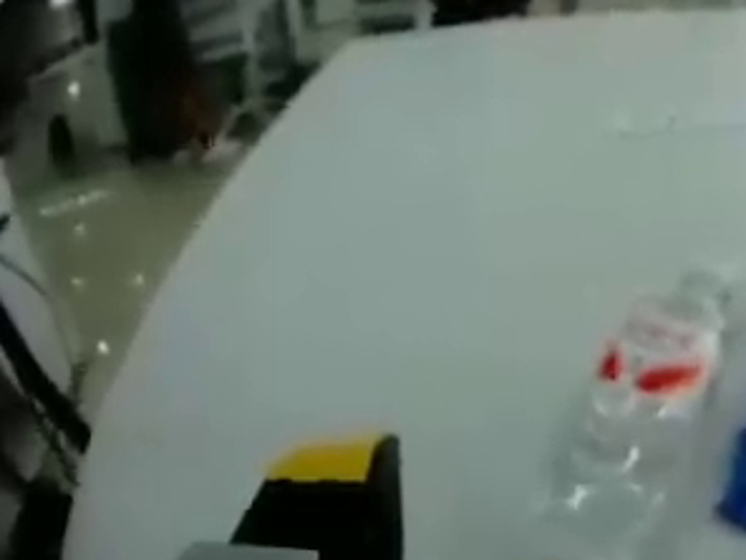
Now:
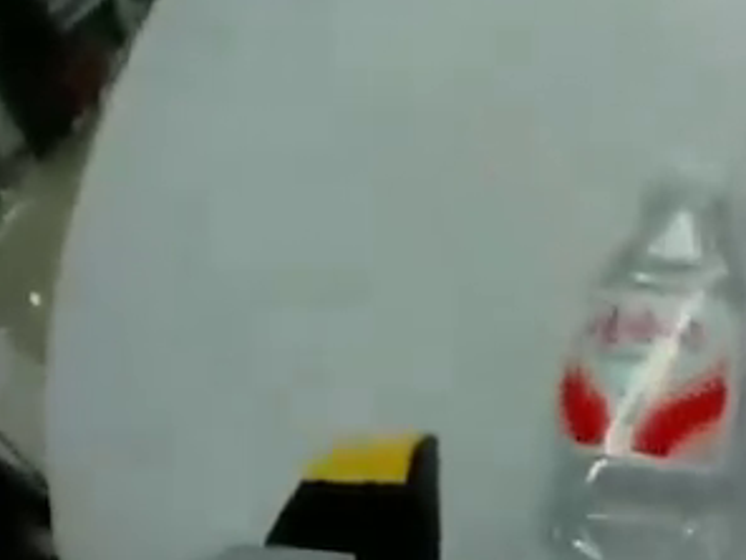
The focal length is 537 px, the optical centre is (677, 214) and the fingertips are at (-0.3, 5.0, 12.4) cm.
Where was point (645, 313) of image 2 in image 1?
[666, 325]
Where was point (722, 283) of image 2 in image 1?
[720, 332]
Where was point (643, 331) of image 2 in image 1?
[663, 333]
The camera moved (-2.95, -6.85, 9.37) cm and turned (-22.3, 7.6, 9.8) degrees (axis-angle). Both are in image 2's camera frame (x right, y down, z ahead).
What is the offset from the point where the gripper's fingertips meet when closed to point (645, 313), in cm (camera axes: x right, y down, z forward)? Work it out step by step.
In image 1: (666, 325)
Lens distortion: small
Without the rotation = (666, 325) rotated by (22.3, -7.6, -9.8) degrees = (595, 121)
Disparity in y = 121 − 313 = -192 px
Pixels from centre = 121 − 214 = -93 px
Depth = (focal length × move down − pixels from centre × move ahead) / disparity = (537 × (-6.85) − (-93) × 9.37) / (-192) = (-3678.45 − (-871.41)) / (-192) = -2807.04 / (-192) = 14.6 cm
Right of the camera = (x − centre x) × depth / focal length = (645 − 677) × 14.6 / 537 = -0.9 cm
Down from the camera = (y − centre y) × depth / focal length = (313 − 214) × 14.6 / 537 = 2.7 cm
Offset = (right, down, depth) − fingertips = (-0.9, 2.7, 14.6) − (-0.3, 5.0, 12.4) = (-0.6, -2.3, 2.2) cm
If I closed now, would that point be between the fingertips? no
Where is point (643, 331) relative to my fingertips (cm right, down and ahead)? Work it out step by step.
In image 1: (663, 333)
Lens distortion: small
Without the rotation = (663, 333) rotated by (22.3, -7.6, -9.8) degrees = (594, 129)
Disparity in y = 129 − 331 = -202 px
Pixels from centre = 129 − 214 = -85 px
Depth = (focal length × move down − pixels from centre × move ahead) / disparity = (537 × (-6.85) − (-85) × 9.37) / (-202) = (-3678.45 − (-796.45)) / (-202) = -2882 / (-202) = 14.3 cm
Right of the camera = (x − centre x) × depth / focal length = (643 − 677) × 14.3 / 537 = -0.9 cm
Down from the camera = (y − centre y) × depth / focal length = (331 − 214) × 14.3 / 537 = 3.1 cm
Offset = (right, down, depth) − fingertips = (-0.9, 3.1, 14.3) − (-0.3, 5.0, 12.4) = (-0.6, -1.9, 1.9) cm
If I closed now, would that point be between the fingertips? no
